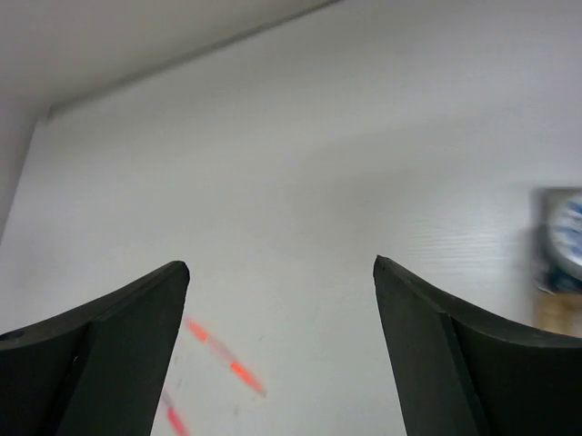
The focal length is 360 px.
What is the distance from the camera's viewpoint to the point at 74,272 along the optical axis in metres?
0.603

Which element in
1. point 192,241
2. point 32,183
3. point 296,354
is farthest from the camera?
point 32,183

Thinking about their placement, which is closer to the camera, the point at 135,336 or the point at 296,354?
the point at 135,336

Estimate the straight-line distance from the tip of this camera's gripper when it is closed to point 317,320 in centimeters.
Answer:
24.9

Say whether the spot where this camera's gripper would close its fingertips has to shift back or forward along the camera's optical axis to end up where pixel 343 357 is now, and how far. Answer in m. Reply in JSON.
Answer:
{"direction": "forward", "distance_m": 0.208}

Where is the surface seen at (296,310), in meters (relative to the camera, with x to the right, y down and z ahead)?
(0.003, 0.098, 0.396)

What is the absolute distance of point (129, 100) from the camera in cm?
69.1

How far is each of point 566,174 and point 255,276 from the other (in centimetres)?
32.9

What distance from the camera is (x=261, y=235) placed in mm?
448

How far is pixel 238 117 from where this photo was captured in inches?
21.03

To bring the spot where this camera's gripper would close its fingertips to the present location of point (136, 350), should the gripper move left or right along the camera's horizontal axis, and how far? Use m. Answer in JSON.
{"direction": "left", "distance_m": 0.039}

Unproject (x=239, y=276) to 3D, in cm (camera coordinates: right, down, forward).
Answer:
(-6.6, 6.9, 44.4)

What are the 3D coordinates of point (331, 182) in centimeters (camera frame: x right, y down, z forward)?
(4.5, -4.6, 42.6)

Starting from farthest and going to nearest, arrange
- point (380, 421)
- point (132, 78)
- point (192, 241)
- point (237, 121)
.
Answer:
point (132, 78)
point (237, 121)
point (192, 241)
point (380, 421)

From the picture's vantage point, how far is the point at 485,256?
32.6 centimetres

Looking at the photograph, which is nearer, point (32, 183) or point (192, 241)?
point (192, 241)

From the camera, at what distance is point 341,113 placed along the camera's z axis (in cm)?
45.1

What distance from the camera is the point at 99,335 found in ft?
0.271

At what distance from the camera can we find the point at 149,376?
110 mm

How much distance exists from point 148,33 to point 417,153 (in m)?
0.512

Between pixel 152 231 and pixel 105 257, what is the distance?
0.103 metres

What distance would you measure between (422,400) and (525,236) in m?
0.281

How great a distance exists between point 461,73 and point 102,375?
43.4cm

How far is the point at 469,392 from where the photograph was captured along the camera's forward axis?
2.74 inches

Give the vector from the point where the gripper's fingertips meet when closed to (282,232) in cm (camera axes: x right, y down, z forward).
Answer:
(-0.8, -0.4, 28.6)

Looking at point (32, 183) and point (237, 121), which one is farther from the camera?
point (32, 183)

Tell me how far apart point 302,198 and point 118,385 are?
1.173 feet
